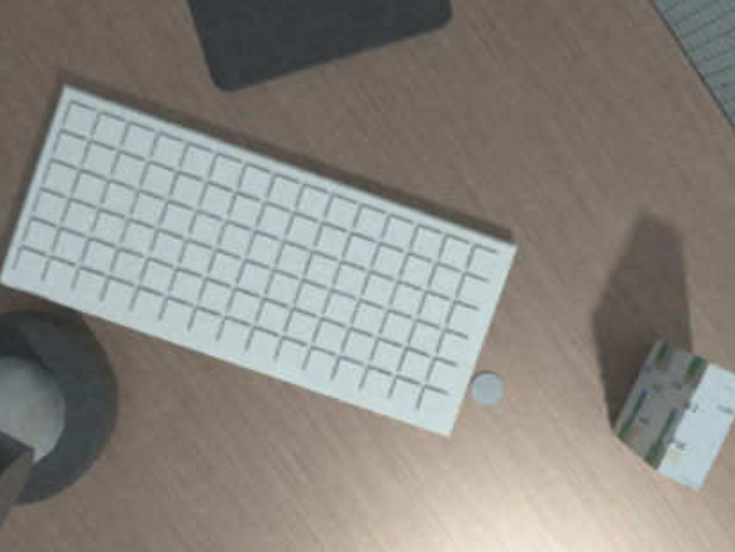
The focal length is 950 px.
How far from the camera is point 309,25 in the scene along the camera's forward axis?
1.950 feet

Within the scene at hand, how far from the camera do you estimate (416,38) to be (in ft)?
1.981

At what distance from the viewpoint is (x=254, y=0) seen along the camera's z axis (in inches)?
23.35

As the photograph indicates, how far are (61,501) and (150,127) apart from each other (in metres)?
0.247

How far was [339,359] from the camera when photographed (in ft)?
1.979

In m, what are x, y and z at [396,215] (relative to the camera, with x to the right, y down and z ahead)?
(0.019, -0.038, 0.597)

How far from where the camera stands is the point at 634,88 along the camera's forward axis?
23.92 inches

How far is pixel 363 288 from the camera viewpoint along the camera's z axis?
1.969 feet

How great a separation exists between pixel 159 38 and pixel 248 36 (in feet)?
0.190

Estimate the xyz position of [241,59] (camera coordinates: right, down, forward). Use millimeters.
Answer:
(-79, -136, 595)

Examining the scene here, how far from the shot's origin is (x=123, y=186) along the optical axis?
594 mm

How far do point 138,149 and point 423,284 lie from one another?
0.197 metres

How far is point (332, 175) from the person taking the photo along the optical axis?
60.9cm

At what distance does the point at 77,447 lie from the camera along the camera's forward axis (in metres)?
0.584

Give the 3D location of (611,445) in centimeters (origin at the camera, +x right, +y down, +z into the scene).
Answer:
(16.1, 11.2, 62.3)
